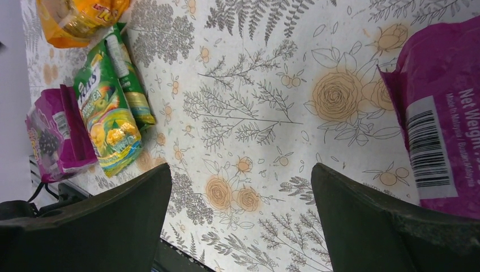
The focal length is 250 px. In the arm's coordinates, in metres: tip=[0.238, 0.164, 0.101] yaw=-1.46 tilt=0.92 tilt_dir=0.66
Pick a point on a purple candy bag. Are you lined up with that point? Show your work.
Purple candy bag: pixel (441, 85)
Where the gripper would land if lowered vertically: (301, 146)
Offset right in the image ≈ 0.095 m
Offset up in the image ≈ 0.048 m
Image right, in the arm's axes = (cos(yaw), sin(yaw)) = (cos(-1.46), sin(-1.46)) = (0.111, -0.994)
Image up, in the arm's axes = (-sin(yaw), cos(yaw)) = (0.994, 0.111)
Move = offset right × image right + offset up × image up = 0.095 × (0.111, -0.994) + 0.048 × (0.994, 0.111) = (0.058, -0.089) m
Goal = tip + move = (0.238, 0.164) + (0.058, -0.089) = (0.296, 0.075) m
Length of the move = √(0.058² + (-0.089)²) = 0.106 m
Lined up (within 0.02 m)? 0.106 ≥ 0.02, so no
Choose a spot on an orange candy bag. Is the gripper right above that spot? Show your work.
Orange candy bag: pixel (76, 20)
Where the gripper would land if lowered vertically: (301, 146)
Offset right in the image ≈ -0.298 m
Offset up in the image ≈ 0.156 m
Image right, in the arm's axes = (cos(yaw), sin(yaw)) = (cos(-1.46), sin(-1.46)) = (0.111, -0.994)
Image up, in the arm's axes = (-sin(yaw), cos(yaw)) = (0.994, 0.111)
Move = offset right × image right + offset up × image up = -0.298 × (0.111, -0.994) + 0.156 × (0.994, 0.111) = (0.122, 0.314) m
Goal = tip + move = (0.238, 0.164) + (0.122, 0.314) = (0.360, 0.478) m
Length of the move = √(0.122² + 0.314²) = 0.337 m
Lined up (within 0.02 m)? 0.337 ≥ 0.02, so no
